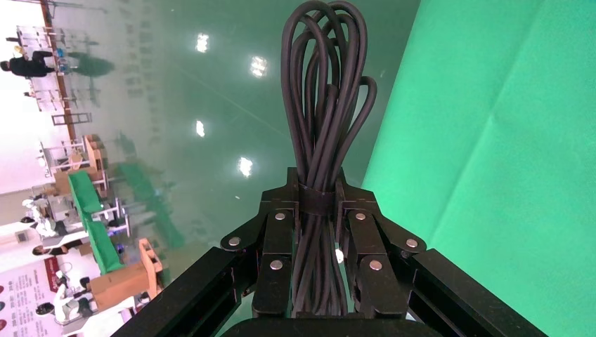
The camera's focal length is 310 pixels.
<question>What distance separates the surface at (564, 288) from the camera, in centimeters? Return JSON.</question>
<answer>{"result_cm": 29.9}</answer>
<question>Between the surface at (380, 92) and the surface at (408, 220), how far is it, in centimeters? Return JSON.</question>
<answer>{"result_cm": 17.2}</answer>
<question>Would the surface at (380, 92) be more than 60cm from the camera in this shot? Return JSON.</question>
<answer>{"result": false}</answer>
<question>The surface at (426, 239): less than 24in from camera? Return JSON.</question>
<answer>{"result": true}</answer>
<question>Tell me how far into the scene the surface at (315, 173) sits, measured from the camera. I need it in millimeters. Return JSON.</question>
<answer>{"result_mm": 147}</answer>
